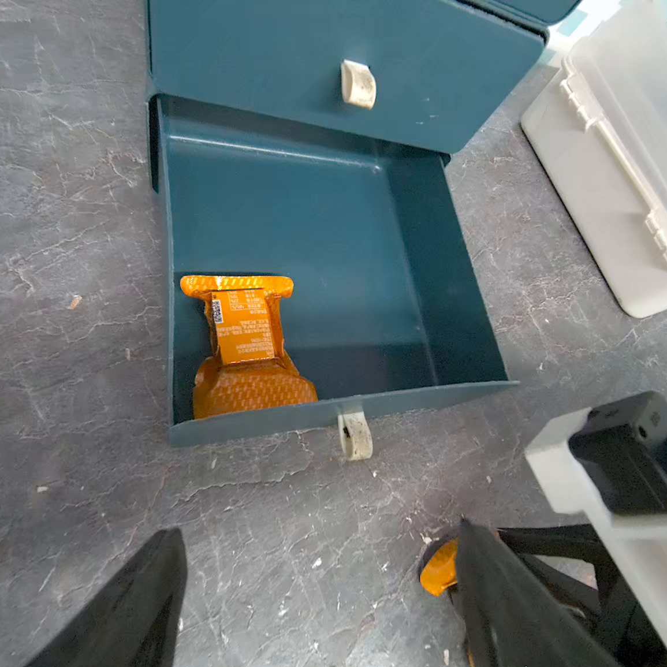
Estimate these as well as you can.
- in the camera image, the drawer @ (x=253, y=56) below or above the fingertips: above
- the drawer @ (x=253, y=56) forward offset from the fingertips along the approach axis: 6 inches
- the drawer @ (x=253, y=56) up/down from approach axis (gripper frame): up 5 inches
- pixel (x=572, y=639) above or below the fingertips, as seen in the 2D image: below
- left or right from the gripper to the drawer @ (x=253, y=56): left
